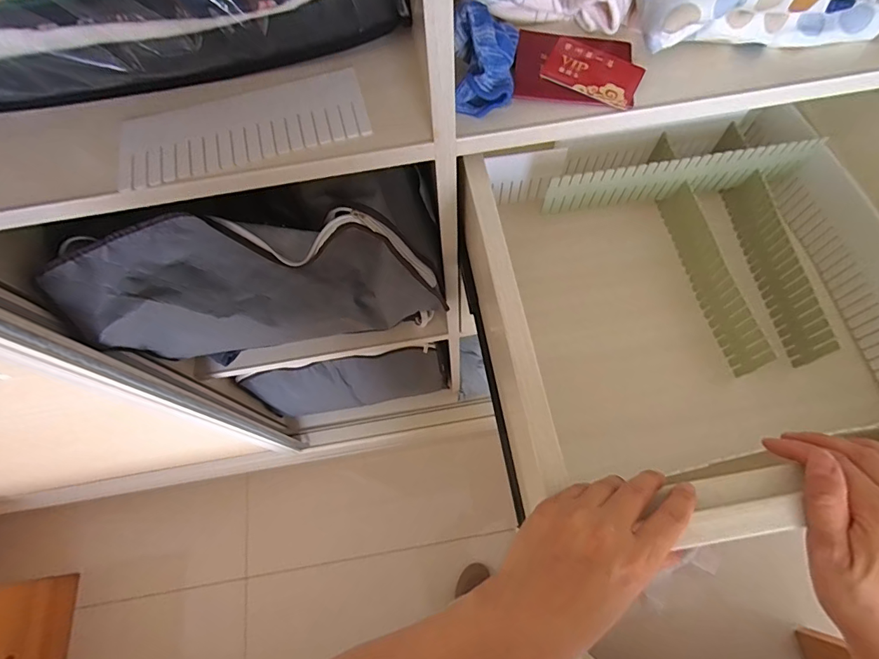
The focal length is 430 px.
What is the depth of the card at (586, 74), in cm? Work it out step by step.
Edges: (548, 56), (636, 91)
True size ≈ 8.7 cm
Size in the image = √((636 - 548)² + (91 - 56)²) = 95 px
Depth = focal length × true size / size in the image = 430 × 8.7 / 95 = 39.4 cm
